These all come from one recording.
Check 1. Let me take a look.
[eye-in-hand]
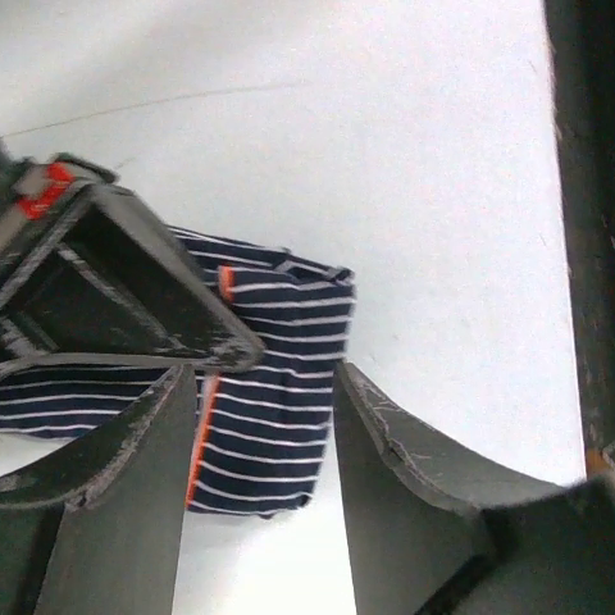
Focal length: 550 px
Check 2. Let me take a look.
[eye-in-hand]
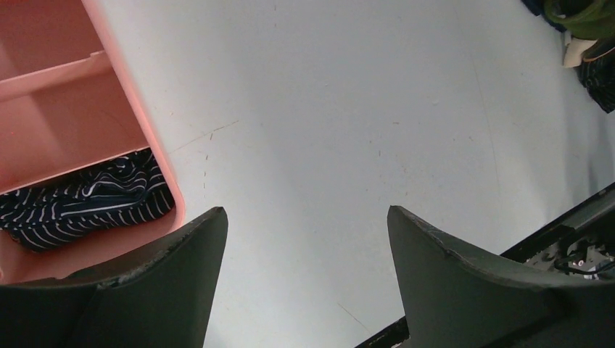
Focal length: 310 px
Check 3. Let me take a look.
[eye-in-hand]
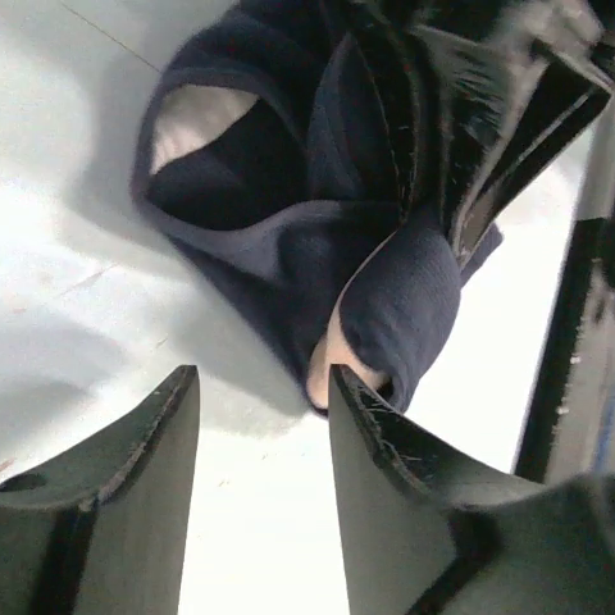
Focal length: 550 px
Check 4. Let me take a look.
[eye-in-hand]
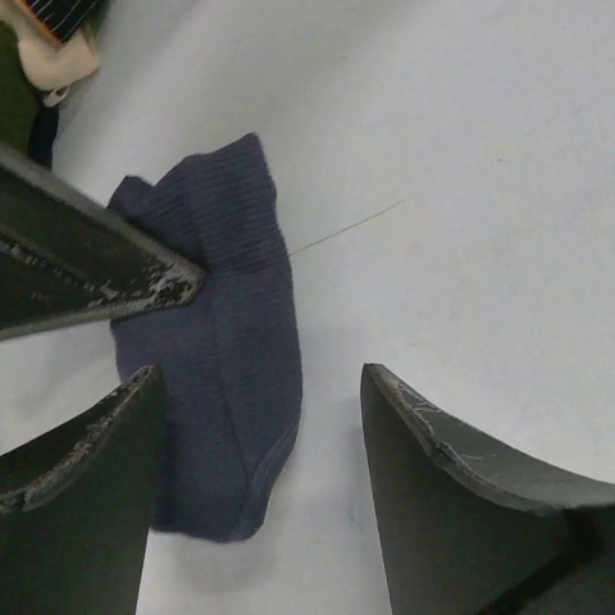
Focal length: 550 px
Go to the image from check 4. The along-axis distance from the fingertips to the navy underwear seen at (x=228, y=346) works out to 22 mm.
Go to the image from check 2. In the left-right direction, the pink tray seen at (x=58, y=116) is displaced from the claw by 193 mm left.
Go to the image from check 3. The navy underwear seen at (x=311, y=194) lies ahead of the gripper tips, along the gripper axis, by 70 mm.
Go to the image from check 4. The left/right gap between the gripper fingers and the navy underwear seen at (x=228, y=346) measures 11 mm left.
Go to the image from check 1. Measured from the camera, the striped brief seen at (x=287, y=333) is 204 mm away.
